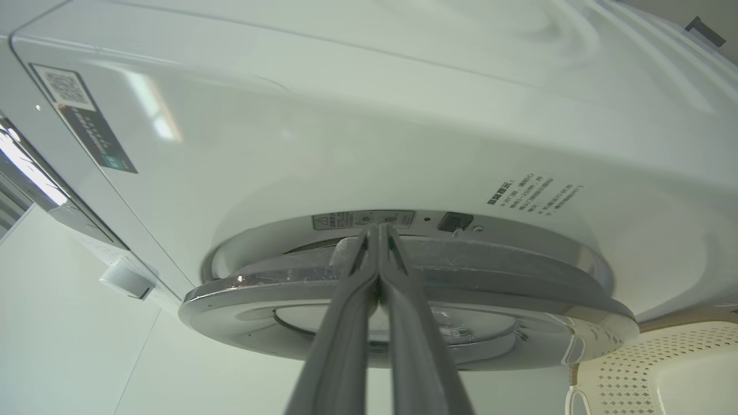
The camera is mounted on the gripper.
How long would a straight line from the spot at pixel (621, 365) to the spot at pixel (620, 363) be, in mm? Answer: That's roughly 4 mm.
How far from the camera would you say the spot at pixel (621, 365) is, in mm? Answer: Roughly 384 mm.
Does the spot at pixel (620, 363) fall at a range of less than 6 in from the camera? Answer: no
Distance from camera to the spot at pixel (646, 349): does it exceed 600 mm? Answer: no
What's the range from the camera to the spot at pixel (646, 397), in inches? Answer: Roughly 15 in from the viewpoint.
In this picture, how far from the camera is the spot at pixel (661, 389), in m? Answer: Somewhere near 0.38 m.
